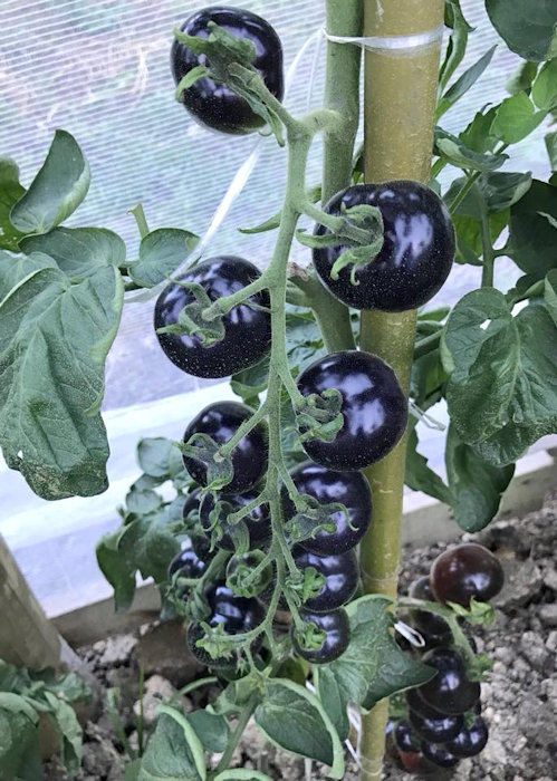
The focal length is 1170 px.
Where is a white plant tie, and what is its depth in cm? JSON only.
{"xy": [392, 40], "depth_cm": 34.7}
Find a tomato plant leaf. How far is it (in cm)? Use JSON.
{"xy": [366, 664], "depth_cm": 50.0}
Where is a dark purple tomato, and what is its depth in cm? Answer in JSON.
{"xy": [400, 250], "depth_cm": 33.5}
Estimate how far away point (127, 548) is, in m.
0.59
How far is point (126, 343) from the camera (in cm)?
72.5
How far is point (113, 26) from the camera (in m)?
0.57
